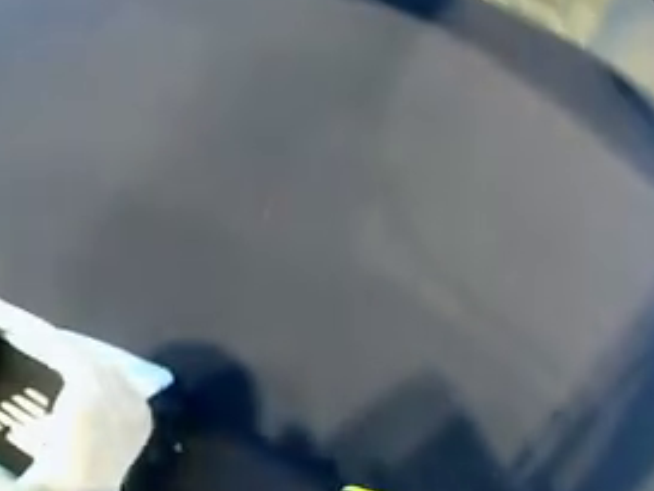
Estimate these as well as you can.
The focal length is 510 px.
Q: Is the point at (233, 173) nearer to the camera than the point at (556, 188), or the other way round? Reply in plain English.
A: The point at (233, 173).
Q: The point at (516, 286) — depth? A rough figure will do. Reply in plain English.
A: Roughly 32 cm.
Q: I'd like the distance from the camera to the point at (164, 365). A rough figure will do. Reply in plain English.
A: That's 26 cm.
Q: depth from camera for the point at (267, 99)
A rough figure will do. Reply in plain English.
A: Looks like 33 cm.
